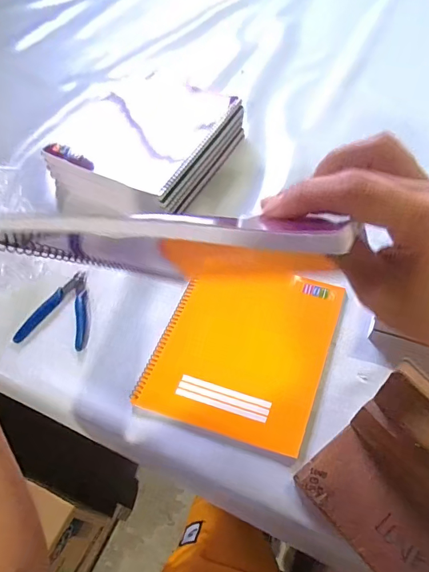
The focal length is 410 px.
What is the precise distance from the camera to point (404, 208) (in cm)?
17.5

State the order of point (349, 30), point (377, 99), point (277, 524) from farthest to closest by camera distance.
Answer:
point (349, 30), point (377, 99), point (277, 524)

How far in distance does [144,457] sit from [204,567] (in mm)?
189

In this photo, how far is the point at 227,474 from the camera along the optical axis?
425 millimetres

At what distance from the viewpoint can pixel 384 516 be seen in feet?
1.185

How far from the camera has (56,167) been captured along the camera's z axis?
660 mm

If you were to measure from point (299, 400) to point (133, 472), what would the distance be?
0.840 meters

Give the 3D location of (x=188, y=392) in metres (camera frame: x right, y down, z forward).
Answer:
(-0.029, 0.131, 0.473)

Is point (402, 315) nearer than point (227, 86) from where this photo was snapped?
Yes

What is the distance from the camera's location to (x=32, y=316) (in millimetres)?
542

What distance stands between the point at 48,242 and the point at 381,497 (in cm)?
49.5

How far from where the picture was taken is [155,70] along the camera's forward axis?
913mm

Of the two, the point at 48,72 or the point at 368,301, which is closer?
the point at 368,301

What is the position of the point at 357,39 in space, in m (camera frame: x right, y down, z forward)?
(0.291, -0.471, 0.913)

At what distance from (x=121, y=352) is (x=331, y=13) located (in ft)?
2.811

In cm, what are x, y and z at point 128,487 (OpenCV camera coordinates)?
(-24.2, 58.0, 109.9)

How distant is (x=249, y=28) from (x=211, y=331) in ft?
2.386

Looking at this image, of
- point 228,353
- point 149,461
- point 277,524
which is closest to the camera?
point 277,524

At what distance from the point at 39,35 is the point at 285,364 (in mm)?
924

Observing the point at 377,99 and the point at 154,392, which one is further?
the point at 377,99

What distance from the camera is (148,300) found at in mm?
554

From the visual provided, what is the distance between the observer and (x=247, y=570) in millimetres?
472

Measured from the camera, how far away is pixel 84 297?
0.565m
